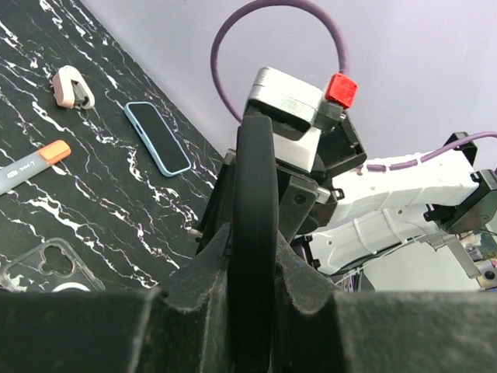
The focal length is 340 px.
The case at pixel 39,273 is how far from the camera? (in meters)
Roughly 0.357 meters.
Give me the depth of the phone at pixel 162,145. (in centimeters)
The camera is 61.4 centimeters from the phone at pixel 162,145.
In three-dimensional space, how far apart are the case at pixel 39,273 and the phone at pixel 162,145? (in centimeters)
Best guess: 31.5 centimeters.
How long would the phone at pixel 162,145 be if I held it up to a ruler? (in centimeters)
Approximately 15.4 centimeters.
